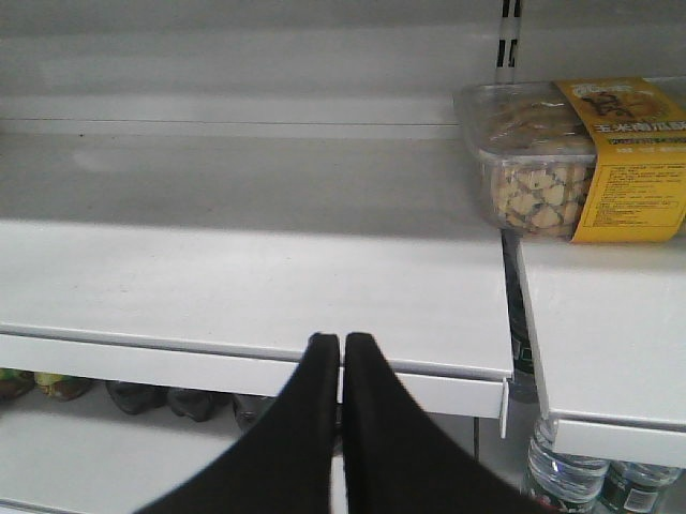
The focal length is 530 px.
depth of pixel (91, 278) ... 0.452m.
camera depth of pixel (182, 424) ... 0.658m.
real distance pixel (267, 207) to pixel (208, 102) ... 0.199m.
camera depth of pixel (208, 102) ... 0.638m.
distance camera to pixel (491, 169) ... 0.399m.
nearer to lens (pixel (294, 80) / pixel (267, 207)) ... Pixel (267, 207).
